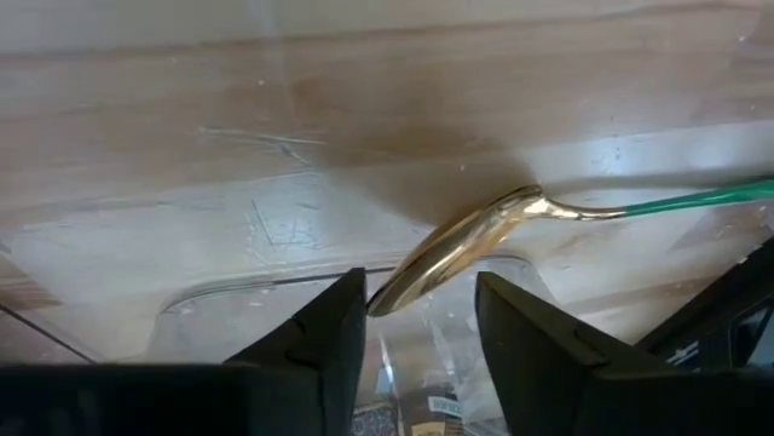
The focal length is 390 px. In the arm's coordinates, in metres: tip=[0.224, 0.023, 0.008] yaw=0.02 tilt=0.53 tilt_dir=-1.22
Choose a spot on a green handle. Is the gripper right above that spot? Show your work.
Green handle: at (754, 191)
Going straight down, the gripper lands at: (409, 228)
Offset right in the picture: about 0.137 m
Offset up in the picture: about -0.011 m (as if seen from straight overhead; perspective puts the point's pixel above the landing spot)
Picture right, in the arm's axes = (cos(yaw), sin(yaw)) = (cos(0.02), sin(0.02)) = (1.000, 0.020)
Picture up, in the arm's axes = (-sin(yaw), cos(yaw)) = (-0.020, 1.000)
Move = offset right * picture right + offset up * picture up = 0.137 * (1.000, 0.020) + (-0.011) * (-0.020, 1.000) = (0.137, -0.008) m
Target = tip + move = (0.224, 0.023) + (0.137, -0.008) = (0.361, 0.015) m
Distance to move = sqrt(0.137^2 + (-0.008)^2) = 0.137 m
Lined up (within 0.02 m)? 0.137 >= 0.02, so no
